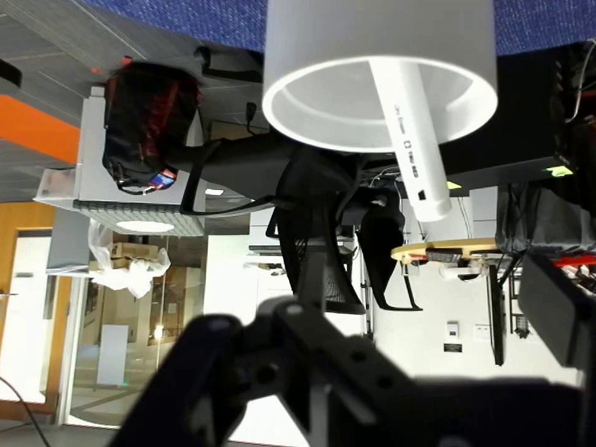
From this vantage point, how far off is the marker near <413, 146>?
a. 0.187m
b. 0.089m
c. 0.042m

a

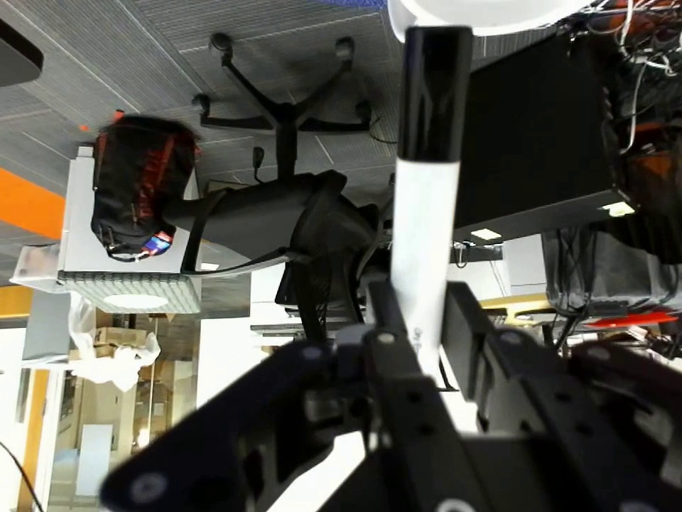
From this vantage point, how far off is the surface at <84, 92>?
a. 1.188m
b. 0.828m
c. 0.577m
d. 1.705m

d

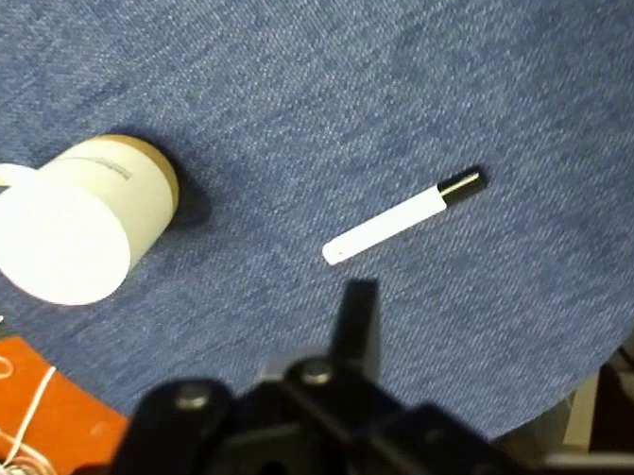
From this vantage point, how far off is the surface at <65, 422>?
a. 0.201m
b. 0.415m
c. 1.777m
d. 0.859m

c

